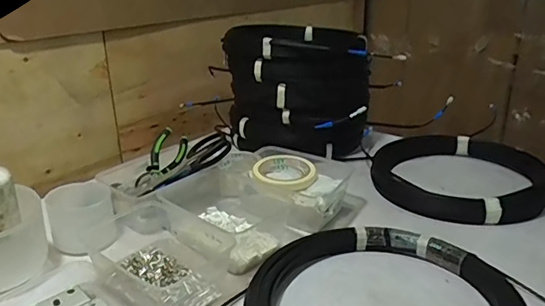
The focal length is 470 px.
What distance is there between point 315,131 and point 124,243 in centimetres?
39.4

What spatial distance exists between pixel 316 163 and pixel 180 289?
0.986 feet

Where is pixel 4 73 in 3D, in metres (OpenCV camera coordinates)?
(-0.464, -0.138, 0.816)

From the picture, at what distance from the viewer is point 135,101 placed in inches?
40.42

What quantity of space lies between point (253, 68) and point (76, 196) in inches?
14.72

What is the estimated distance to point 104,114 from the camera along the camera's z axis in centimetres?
98.8

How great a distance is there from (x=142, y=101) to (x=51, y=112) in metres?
0.198

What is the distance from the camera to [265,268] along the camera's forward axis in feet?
1.820

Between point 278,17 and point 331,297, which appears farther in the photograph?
point 278,17

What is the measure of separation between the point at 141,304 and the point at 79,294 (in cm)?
6.9

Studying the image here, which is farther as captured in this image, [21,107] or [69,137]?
[69,137]

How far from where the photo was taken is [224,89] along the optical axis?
1099 mm

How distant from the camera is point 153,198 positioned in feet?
2.155

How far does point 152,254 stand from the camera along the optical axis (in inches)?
24.81

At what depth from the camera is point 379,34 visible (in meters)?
1.595

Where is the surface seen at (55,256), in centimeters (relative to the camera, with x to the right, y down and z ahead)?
(-29.6, 14.2, 64.3)

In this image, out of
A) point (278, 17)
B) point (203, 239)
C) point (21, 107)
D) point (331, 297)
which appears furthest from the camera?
point (278, 17)

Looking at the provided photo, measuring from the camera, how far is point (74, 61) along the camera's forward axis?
2.972ft

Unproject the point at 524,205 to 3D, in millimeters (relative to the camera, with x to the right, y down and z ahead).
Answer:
(376, 78, 704)

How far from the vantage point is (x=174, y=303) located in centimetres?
54.2

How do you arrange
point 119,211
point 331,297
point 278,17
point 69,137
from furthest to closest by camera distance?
point 278,17 → point 69,137 → point 119,211 → point 331,297

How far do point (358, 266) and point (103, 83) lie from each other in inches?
25.54

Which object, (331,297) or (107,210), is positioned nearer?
(331,297)
